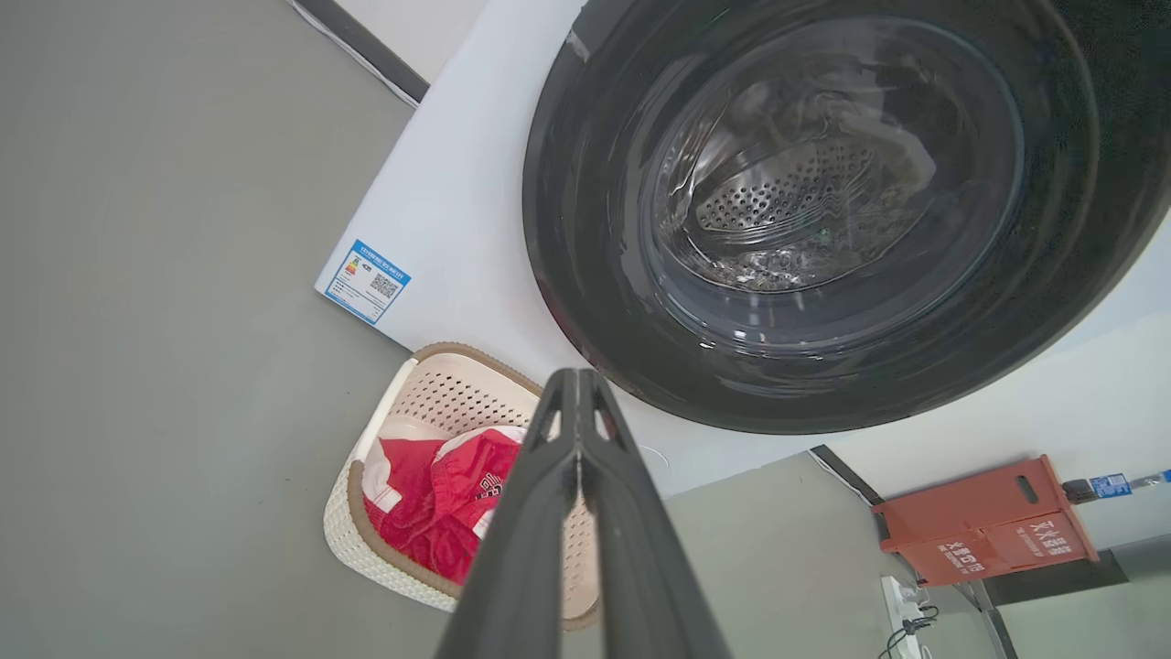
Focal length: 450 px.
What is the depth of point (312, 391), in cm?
49.6
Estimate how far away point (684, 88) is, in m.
0.333
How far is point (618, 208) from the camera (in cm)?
39.4
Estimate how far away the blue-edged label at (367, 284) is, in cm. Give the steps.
Actual span ≈ 7.1 cm
Edges: (340, 266), (392, 302)
Span in pixels = sqrt((392 - 340)^2 + (302 - 266)^2) = 63 px
Depth = focal length * actual span / span in pixels = 450 * 7.1 / 63 = 50.7 cm
